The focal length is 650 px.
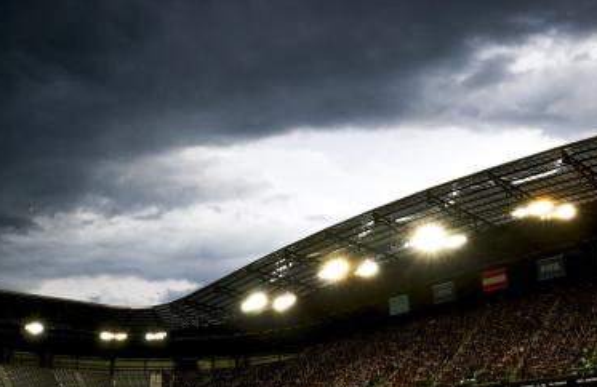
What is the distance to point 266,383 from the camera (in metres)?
74.5

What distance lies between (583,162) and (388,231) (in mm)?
16386

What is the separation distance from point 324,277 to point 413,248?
1005 centimetres

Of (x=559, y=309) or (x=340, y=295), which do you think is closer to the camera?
(x=559, y=309)

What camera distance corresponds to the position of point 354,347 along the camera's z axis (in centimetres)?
7026

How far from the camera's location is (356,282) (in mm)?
67596

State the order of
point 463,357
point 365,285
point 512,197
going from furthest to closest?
point 365,285, point 463,357, point 512,197

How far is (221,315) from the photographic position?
74059 mm

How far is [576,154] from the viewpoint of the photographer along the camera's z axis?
41.7 m

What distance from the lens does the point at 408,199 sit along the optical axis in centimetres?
4861

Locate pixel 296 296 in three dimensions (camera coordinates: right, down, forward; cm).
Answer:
(-23, 1090, 6870)

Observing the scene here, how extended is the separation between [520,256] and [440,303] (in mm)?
9451

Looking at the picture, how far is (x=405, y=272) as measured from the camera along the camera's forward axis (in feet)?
214

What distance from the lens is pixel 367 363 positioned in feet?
214

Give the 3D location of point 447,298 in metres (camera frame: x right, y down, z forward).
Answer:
(14.16, 10.14, 64.33)

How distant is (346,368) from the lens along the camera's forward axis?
6695 centimetres

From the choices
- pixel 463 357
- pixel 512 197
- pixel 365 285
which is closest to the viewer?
pixel 512 197

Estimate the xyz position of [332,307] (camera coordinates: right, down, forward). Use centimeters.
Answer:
(361, 1265, 7227)

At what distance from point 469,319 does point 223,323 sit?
28.8 m

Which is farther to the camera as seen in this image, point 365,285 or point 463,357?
point 365,285

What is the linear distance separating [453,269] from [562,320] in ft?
37.2

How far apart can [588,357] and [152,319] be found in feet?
156
